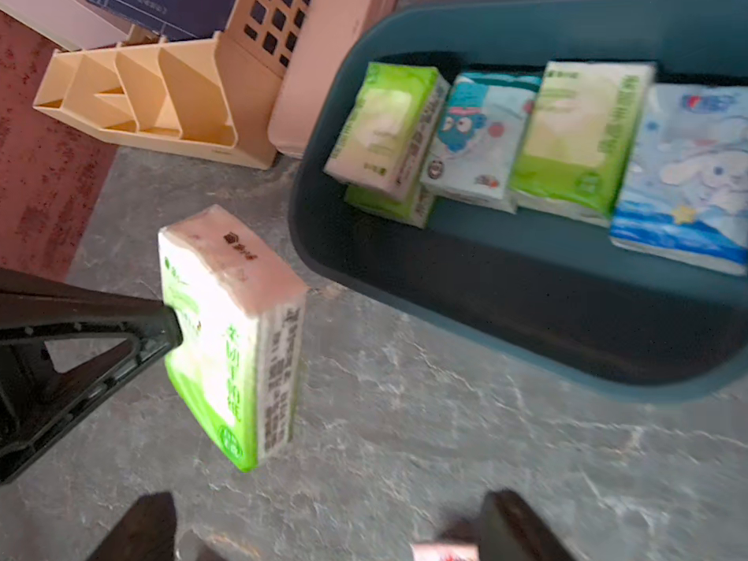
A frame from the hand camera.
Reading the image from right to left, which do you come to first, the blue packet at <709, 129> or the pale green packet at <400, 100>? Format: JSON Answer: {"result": "the blue packet"}
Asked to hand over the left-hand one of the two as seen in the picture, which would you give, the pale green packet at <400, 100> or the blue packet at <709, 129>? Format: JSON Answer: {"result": "the pale green packet"}
